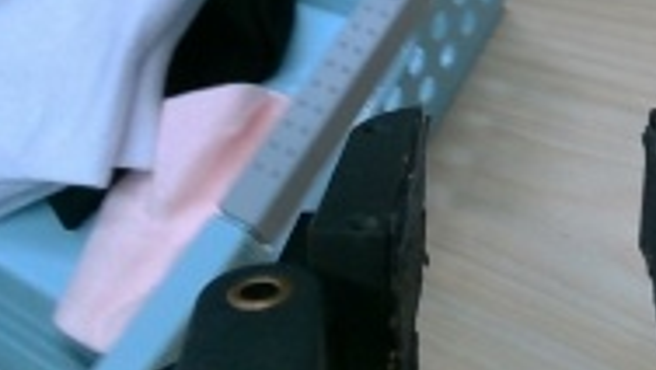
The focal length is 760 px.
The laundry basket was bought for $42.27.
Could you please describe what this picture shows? A black gripper is positioned beside a light blue basket holding pink, black and pale fabric items, with a light wood-look surface to the right.
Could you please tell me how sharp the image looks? The image looks rather soft and slightly blurry.
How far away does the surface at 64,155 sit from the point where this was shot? about 10.8 inches
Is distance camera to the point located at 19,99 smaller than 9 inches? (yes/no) no
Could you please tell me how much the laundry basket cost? It cost $42.27.
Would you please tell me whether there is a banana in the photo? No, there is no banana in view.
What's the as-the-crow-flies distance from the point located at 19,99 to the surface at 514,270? about 7.2 inches
